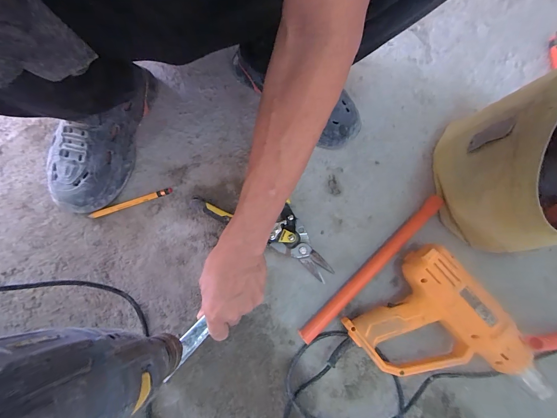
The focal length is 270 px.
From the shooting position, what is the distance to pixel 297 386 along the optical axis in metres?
0.38

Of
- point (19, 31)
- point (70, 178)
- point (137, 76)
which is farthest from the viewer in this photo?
point (137, 76)

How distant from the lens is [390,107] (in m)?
0.52

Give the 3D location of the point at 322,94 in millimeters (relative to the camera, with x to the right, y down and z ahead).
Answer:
(38, -99, 232)

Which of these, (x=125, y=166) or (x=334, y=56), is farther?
(x=125, y=166)

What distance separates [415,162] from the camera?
18.97 inches

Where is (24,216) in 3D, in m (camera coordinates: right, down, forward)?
(-0.402, 0.012, 0.432)

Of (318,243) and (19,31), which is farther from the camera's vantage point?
(318,243)

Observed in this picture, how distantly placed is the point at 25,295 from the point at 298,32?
50.5 cm

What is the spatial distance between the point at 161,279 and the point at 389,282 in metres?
0.35

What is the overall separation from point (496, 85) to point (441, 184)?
0.29m

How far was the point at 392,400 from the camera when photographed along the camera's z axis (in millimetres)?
387

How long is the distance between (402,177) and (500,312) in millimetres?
240

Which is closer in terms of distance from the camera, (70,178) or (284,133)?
(284,133)

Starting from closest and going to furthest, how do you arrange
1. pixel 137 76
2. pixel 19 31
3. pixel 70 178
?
1. pixel 19 31
2. pixel 70 178
3. pixel 137 76

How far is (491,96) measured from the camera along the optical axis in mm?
534

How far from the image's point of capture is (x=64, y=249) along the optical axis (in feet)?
1.38

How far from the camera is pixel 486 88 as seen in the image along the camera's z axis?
53.9cm

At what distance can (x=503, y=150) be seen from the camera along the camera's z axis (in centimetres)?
29.8

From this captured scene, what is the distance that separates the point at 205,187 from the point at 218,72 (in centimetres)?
23.6

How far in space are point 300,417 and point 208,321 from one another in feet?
0.62

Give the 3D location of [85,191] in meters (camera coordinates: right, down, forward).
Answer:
(-0.287, -0.026, 0.405)

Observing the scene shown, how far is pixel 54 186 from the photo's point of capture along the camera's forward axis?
401 millimetres
